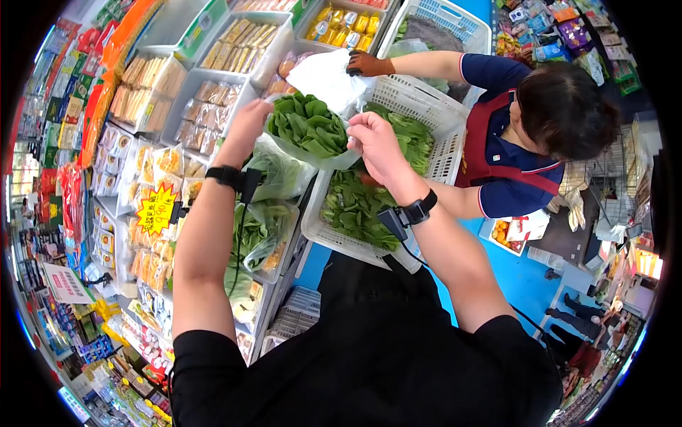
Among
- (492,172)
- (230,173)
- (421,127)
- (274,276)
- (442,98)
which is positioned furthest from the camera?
(421,127)

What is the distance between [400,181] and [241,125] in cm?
30.8

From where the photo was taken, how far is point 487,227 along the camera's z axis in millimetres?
1482

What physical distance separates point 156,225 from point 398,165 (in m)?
0.561

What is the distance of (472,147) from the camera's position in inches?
22.40

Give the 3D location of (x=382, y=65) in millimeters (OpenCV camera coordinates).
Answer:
(140, -418, 551)

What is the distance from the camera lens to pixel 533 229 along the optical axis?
128.8 cm

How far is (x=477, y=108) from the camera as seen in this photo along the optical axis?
517mm

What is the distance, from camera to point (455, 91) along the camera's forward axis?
2.413 ft

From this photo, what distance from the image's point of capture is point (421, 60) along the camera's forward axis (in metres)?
0.498

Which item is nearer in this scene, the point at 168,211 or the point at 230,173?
the point at 230,173

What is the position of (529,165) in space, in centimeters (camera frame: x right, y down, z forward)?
(46.3, -9.4, 36.1)

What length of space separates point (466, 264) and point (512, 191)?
0.278m

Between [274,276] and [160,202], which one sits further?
[274,276]

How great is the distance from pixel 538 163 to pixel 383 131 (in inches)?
15.51

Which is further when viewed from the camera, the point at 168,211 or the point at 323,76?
the point at 323,76

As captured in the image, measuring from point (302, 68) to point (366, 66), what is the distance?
229mm

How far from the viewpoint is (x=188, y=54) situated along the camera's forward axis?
1.641 ft

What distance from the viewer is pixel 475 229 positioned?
153.0 centimetres

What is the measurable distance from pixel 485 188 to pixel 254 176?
572 mm

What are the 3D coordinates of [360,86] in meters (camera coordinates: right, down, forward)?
(0.081, -0.382, 0.631)

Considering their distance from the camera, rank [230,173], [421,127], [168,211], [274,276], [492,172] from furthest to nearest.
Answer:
[421,127]
[274,276]
[492,172]
[168,211]
[230,173]

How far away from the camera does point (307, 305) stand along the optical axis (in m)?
1.413
